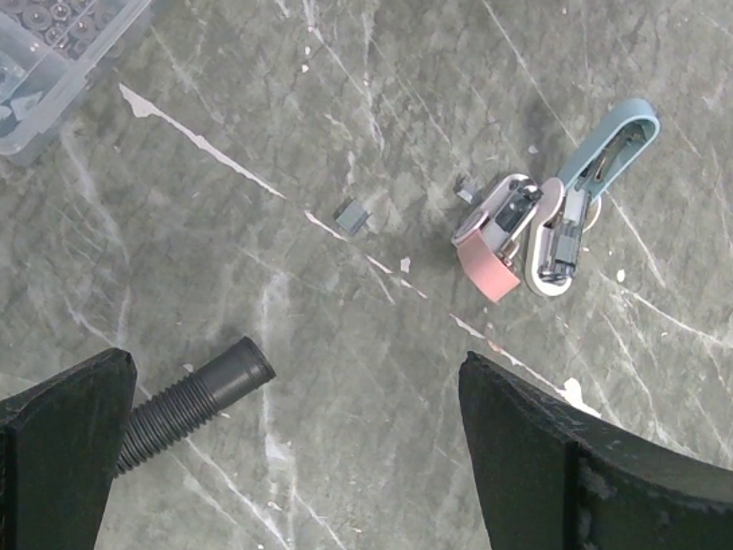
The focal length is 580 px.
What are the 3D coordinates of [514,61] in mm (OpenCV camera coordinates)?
(90, -131, 368)

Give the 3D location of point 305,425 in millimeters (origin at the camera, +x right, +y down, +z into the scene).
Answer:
(-32, 78, 296)

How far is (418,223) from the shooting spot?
0.332 meters

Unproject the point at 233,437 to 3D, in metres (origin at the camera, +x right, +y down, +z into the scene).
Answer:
(-0.067, 0.082, 0.284)

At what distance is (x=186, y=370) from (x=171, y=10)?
0.623 feet

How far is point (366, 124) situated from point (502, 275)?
12.2cm

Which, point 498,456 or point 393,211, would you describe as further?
point 393,211

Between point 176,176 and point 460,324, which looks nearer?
point 176,176

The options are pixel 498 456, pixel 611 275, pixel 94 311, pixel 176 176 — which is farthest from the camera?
pixel 611 275

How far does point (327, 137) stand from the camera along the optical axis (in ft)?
1.055

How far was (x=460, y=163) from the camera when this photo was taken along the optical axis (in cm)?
34.6

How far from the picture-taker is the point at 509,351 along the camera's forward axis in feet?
1.115

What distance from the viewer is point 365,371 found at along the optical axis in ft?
1.019

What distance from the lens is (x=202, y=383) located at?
26.1cm

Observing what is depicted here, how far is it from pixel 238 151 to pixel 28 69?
0.341ft

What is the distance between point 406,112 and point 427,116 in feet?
0.041

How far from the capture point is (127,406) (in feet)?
0.450

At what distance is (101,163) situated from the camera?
0.923ft

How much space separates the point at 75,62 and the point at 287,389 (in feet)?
0.595

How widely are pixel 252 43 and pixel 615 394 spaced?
0.293 metres

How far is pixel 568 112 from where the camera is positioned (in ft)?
1.232

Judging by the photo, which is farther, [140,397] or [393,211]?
[393,211]

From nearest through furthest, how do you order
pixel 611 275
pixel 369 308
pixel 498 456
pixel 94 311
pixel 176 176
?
pixel 498 456
pixel 94 311
pixel 176 176
pixel 369 308
pixel 611 275
